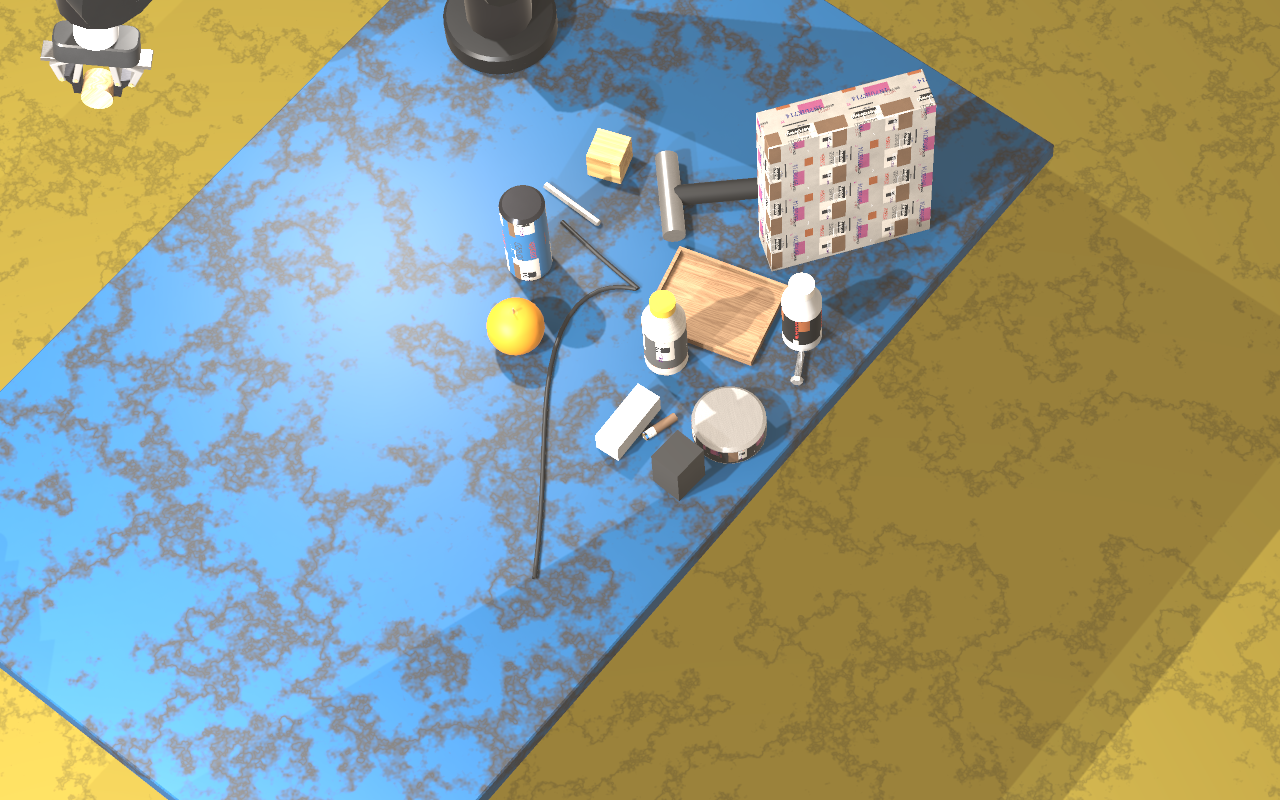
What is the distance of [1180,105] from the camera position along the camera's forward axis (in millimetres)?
5173

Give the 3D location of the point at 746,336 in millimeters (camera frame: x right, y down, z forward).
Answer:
(123, -73, 4087)

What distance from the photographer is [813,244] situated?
4102 millimetres

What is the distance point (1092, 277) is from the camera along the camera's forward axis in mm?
5041

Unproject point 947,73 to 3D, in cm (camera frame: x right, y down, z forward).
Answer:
(45.2, -48.0, 521.7)

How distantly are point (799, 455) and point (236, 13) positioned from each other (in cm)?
112.9

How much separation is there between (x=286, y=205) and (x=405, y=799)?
30.53 inches

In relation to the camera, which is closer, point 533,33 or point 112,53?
point 112,53

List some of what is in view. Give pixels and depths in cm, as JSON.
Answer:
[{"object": "block", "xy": [678, 465], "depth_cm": 394.6}, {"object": "tray", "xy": [723, 304], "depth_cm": 410.8}]

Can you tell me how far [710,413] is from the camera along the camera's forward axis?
4004 mm

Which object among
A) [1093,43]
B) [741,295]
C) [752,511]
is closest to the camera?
[741,295]

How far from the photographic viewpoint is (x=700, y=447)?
12.977 ft

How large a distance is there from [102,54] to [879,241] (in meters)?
0.95

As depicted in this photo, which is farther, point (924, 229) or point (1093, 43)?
point (1093, 43)

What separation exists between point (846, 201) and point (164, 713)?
3.147 ft

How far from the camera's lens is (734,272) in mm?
4128

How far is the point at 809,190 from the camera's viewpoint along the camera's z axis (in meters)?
4.00

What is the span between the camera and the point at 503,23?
4.23m
